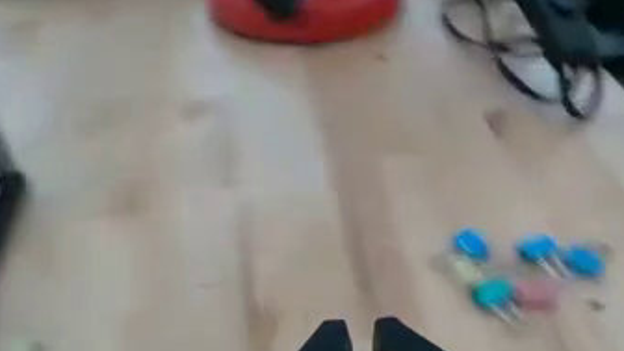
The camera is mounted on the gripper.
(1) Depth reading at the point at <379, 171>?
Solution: 0.309 metres, roughly.
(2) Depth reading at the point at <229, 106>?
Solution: 0.361 metres, roughly.
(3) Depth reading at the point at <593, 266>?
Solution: 0.251 metres, roughly.
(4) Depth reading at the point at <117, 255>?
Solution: 0.268 metres, roughly.
